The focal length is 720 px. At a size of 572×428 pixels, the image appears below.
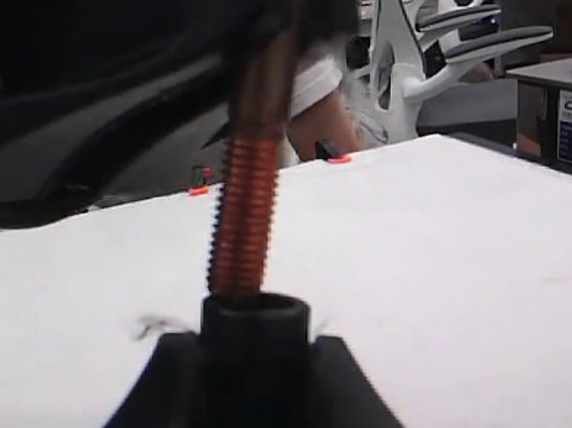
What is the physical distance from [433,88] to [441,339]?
1576 millimetres

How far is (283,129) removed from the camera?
10.6 cm

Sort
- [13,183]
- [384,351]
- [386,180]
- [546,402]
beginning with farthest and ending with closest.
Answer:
[386,180]
[384,351]
[546,402]
[13,183]

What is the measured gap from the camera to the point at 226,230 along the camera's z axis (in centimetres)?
10.9

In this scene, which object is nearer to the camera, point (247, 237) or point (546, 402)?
point (247, 237)

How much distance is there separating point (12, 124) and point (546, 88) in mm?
663

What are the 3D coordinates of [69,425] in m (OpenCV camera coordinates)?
(-0.102, 0.100, 0.335)

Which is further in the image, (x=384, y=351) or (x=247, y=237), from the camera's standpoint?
(x=384, y=351)

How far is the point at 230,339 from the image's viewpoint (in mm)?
104

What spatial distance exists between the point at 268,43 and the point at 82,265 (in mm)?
452

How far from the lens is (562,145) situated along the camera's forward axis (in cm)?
69.7

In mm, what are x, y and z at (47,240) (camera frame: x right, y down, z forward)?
(-197, 22, 580)

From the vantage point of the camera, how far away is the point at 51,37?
0.364 ft

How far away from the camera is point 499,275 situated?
0.44m

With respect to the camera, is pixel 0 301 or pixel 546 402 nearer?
pixel 546 402

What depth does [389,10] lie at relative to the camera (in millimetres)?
1985

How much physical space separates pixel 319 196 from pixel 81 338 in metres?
0.27

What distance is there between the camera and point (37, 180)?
0.13m

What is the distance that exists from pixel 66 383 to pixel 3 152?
0.28 metres

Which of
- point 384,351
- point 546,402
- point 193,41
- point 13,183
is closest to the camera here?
point 193,41

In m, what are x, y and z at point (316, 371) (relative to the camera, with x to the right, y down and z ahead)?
(0.004, 0.023, 0.104)

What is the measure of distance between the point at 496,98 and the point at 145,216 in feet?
5.21

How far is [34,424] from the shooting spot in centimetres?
33.9
